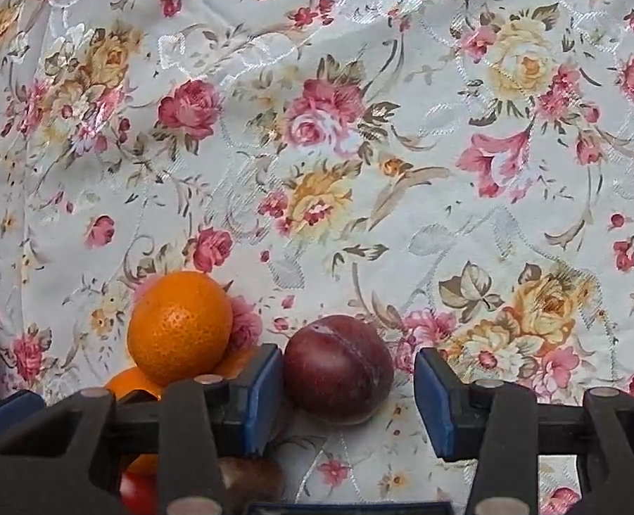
measured depth of the point at (549, 295) (cm): 16.9
distance camera to the smooth dark plum seen at (339, 366) (cm): 15.7
camera range to the point at (10, 442) (cm): 6.9
the point at (347, 245) → the smooth dark plum seen at (339, 366) length (cm): 4.5
distance from the point at (10, 442) to the point at (591, 129) (cm): 18.7
distance camera to the point at (347, 245) (cm): 18.3
sensor-to-point at (370, 334) distance (cm): 16.6
